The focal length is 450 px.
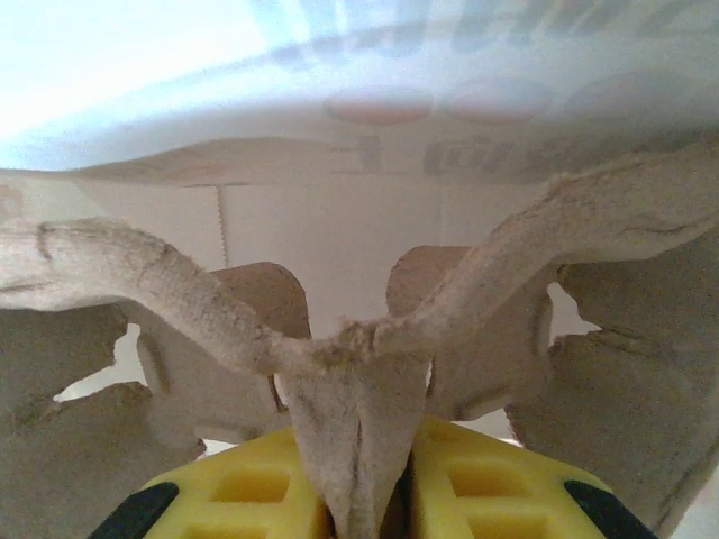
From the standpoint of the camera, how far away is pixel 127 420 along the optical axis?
4.28 inches

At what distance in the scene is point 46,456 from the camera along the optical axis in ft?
0.32

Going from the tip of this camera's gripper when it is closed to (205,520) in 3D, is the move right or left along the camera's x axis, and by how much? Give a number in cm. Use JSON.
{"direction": "left", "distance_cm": 2.2}

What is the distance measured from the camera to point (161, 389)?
0.10m

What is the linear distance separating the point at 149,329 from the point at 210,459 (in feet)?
0.14

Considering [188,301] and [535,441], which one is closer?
[188,301]

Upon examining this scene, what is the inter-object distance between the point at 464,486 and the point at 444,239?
0.10 metres

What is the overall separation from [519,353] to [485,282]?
0.05m

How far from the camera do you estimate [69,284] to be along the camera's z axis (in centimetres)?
6.0

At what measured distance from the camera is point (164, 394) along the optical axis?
105 mm

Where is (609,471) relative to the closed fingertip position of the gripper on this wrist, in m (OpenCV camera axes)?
(0.051, 0.007, 0.000)

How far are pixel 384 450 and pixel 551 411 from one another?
61 millimetres

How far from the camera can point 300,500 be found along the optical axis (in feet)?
0.20

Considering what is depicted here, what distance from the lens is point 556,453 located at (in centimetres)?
10.1

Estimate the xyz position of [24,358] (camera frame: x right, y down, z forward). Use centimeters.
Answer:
(-7.0, 1.8, 9.1)

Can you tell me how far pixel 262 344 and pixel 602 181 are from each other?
1.99 inches

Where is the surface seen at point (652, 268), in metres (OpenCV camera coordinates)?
(0.061, -0.001, 0.092)

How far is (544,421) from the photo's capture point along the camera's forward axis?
0.10 metres

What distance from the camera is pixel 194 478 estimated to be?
0.07m

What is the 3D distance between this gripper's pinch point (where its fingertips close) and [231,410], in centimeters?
3.3

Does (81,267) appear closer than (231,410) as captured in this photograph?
Yes

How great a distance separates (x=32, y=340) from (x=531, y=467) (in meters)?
0.10

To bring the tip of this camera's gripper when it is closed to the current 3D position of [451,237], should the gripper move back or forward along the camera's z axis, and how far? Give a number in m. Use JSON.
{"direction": "forward", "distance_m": 0.069}

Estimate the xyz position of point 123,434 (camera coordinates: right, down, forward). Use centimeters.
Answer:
(-5.8, 3.9, 10.8)

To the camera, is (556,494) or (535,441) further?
(535,441)
